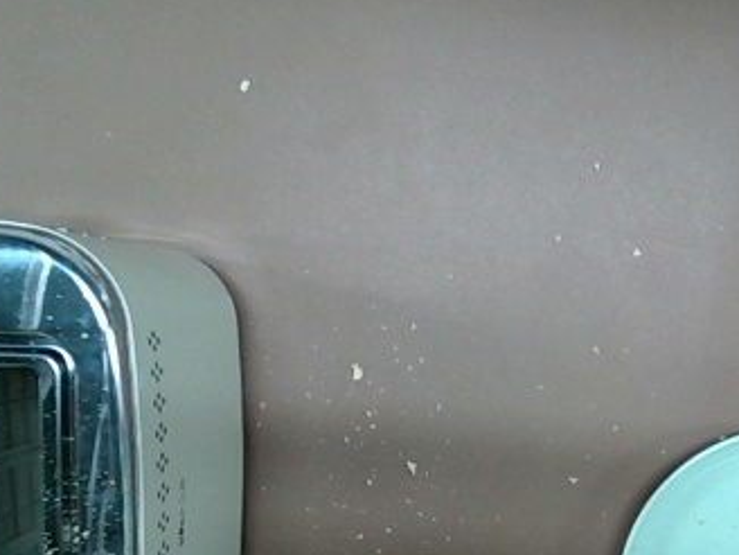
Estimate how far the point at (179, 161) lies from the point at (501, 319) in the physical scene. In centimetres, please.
around 20.9 cm
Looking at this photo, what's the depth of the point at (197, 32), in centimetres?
around 54.5 cm
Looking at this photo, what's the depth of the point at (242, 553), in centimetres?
around 53.5 cm
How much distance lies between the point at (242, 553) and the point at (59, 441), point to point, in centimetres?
around 21.0 cm
